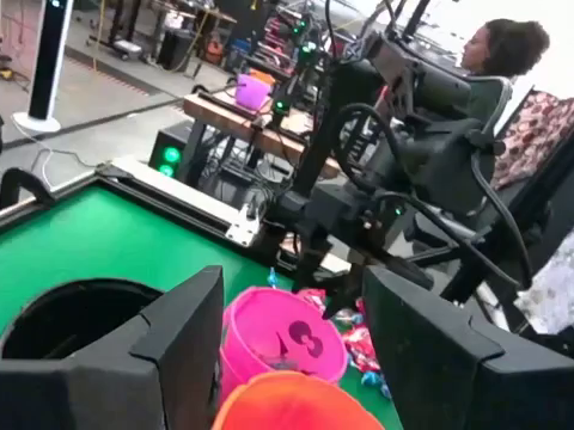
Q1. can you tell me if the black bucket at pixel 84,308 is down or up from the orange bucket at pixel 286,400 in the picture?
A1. up

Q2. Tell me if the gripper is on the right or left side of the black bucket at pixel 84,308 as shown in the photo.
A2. right

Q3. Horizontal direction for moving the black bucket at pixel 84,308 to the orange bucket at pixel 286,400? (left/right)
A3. right

